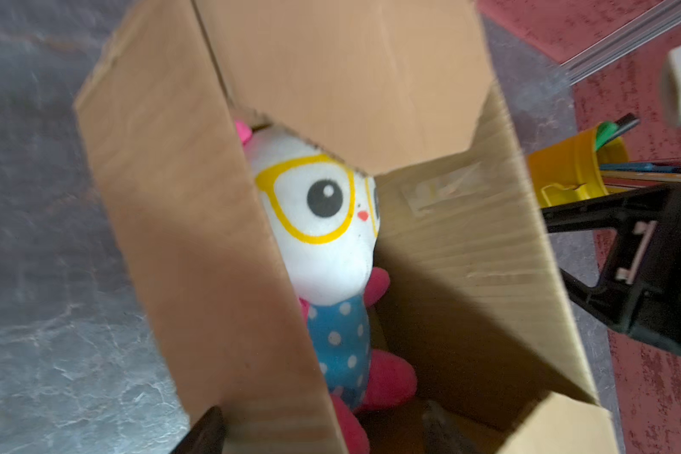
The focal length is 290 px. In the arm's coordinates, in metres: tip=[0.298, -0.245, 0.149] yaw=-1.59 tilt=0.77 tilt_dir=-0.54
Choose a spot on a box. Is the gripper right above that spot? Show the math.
Box: pixel (373, 75)
Spot straight below the gripper: (320, 422)
Error right in the image ≈ 0.009 m
Error up in the image ≈ 0.105 m
Image right, in the arm's axes = (cos(yaw), sin(yaw)) = (cos(-1.59), sin(-1.59)) = (-0.019, -1.000)
Image up, in the arm's axes = (-sin(yaw), cos(yaw)) = (1.000, -0.019)
Move = error right × image right + error up × image up = 0.009 × (-0.019, -1.000) + 0.105 × (1.000, -0.019) = (0.105, -0.011) m
Target = tip + move = (0.298, -0.245) + (0.105, -0.011) = (0.403, -0.256) m
Length of the move = √(0.105² + (-0.011)²) = 0.106 m
Lined up (within 0.02 m)? 0.106 ≥ 0.02, so no
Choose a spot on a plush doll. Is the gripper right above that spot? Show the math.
Plush doll: pixel (319, 198)
Spot straight below the gripper: (320, 422)
Error right in the image ≈ 0.020 m
Error up in the image ≈ 0.089 m
Image right, in the arm's axes = (cos(yaw), sin(yaw)) = (cos(-1.59), sin(-1.59)) = (-0.019, -1.000)
Image up, in the arm's axes = (-sin(yaw), cos(yaw)) = (1.000, -0.019)
Move = error right × image right + error up × image up = 0.020 × (-0.019, -1.000) + 0.089 × (1.000, -0.019) = (0.089, -0.022) m
Target = tip + move = (0.298, -0.245) + (0.089, -0.022) = (0.387, -0.267) m
Length of the move = √(0.089² + (-0.022)²) = 0.092 m
Lined up (within 0.02 m)? 0.092 ≥ 0.02, so no
